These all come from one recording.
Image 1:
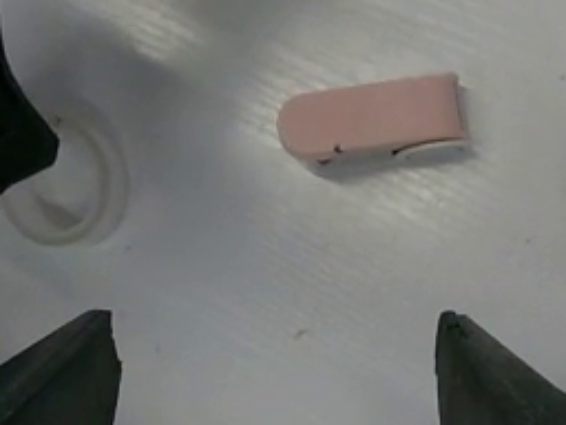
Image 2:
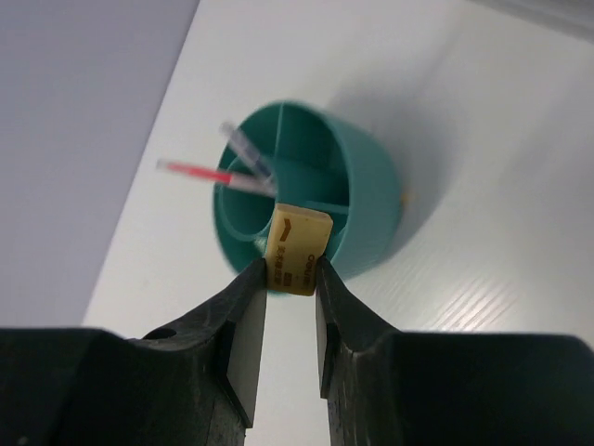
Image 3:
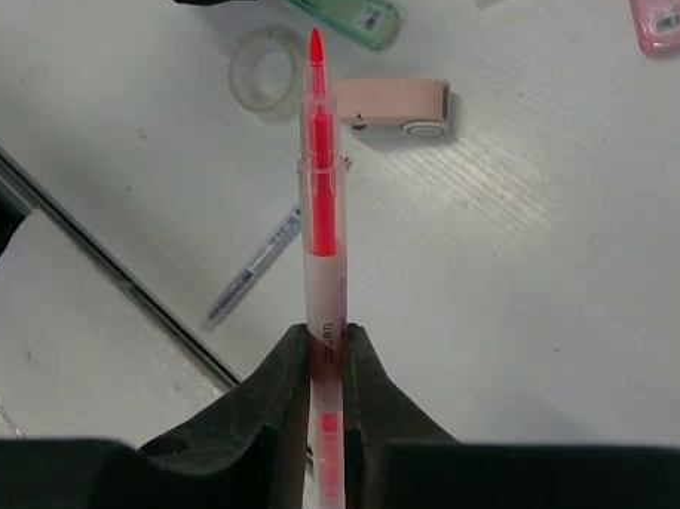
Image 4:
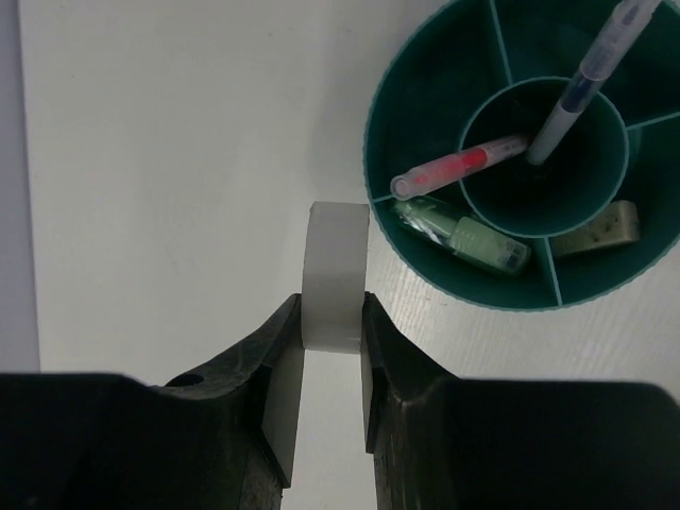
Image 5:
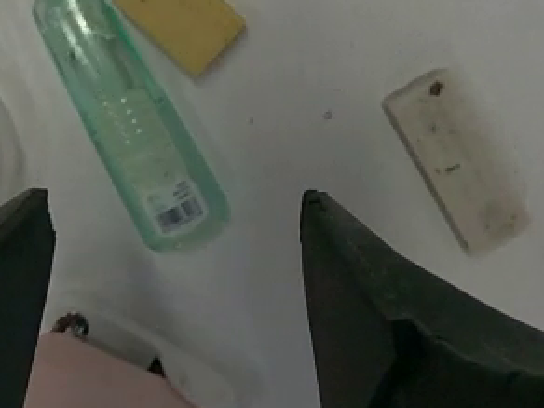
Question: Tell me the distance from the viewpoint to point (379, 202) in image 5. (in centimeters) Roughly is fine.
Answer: About 23 cm

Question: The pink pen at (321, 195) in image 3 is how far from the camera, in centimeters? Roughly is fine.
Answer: About 12 cm

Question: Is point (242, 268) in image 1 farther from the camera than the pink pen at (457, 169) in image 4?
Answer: Yes

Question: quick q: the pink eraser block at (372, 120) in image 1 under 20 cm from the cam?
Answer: No

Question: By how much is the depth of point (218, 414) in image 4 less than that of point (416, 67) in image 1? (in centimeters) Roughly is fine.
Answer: 27 cm

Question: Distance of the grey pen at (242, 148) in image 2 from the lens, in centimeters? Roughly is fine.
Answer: About 22 cm

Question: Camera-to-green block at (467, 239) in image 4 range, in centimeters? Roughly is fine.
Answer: About 23 cm

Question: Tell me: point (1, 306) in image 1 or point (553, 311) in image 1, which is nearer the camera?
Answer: Point (553, 311) in image 1

